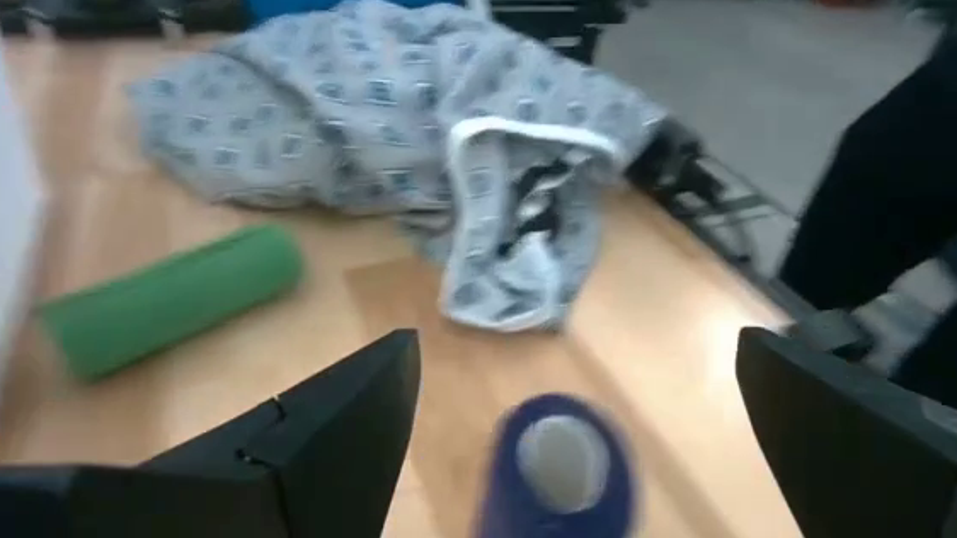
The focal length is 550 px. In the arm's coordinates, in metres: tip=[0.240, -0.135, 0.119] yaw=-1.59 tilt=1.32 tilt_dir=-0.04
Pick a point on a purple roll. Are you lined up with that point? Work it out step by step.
Purple roll: pixel (555, 474)
Where the gripper would land if it went straight down: (568, 441)
Offset right in the image ≈ -0.003 m
Offset up in the image ≈ -0.008 m
Image right, in the arm's axes = (cos(yaw), sin(yaw)) = (cos(-1.59), sin(-1.59)) = (-0.019, -1.000)
Image up, in the arm's axes = (-sin(yaw), cos(yaw)) = (1.000, -0.019)
Move = offset right × image right + offset up × image up = -0.003 × (-0.019, -1.000) + (-0.008) × (1.000, -0.019) = (-0.008, 0.003) m
New position = tip + move = (0.240, -0.135) + (-0.008, 0.003) = (0.232, -0.132) m
Length of the move = √((-0.008)² + 0.003²) = 0.009 m
Lined up (within 0.02 m)? 0.009 < 0.02, so yes
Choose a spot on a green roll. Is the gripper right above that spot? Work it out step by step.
Green roll: pixel (172, 298)
Where the gripper would land if it went straight down: (568, 441)
Offset right in the image ≈ -0.166 m
Offset up in the image ≈ 0.113 m
Image right, in the arm's axes = (cos(yaw), sin(yaw)) = (cos(-1.59), sin(-1.59)) = (-0.019, -1.000)
Image up, in the arm's axes = (-sin(yaw), cos(yaw)) = (1.000, -0.019)
Move = offset right × image right + offset up × image up = -0.166 × (-0.019, -1.000) + 0.113 × (1.000, -0.019) = (0.116, 0.164) m
New position = tip + move = (0.240, -0.135) + (0.116, 0.164) = (0.356, 0.029) m
Length of the move = √(0.116² + 0.164²) = 0.201 m
Lined up (within 0.02 m)? 0.201 ≥ 0.02, so no
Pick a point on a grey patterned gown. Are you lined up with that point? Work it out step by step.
Grey patterned gown: pixel (397, 137)
Where the gripper would land if it went straight down: (568, 441)
Offset right in the image ≈ -0.085 m
Offset up in the image ≈ 0.217 m
Image right, in the arm's axes = (cos(yaw), sin(yaw)) = (cos(-1.59), sin(-1.59)) = (-0.019, -1.000)
Image up, in the arm's axes = (-sin(yaw), cos(yaw)) = (1.000, -0.019)
Move = offset right × image right + offset up × image up = -0.085 × (-0.019, -1.000) + 0.217 × (1.000, -0.019) = (0.219, 0.081) m
New position = tip + move = (0.240, -0.135) + (0.219, 0.081) = (0.459, -0.054) m
Length of the move = √(0.219² + 0.081²) = 0.233 m
Lined up (within 0.02 m)? 0.233 ≥ 0.02, so no
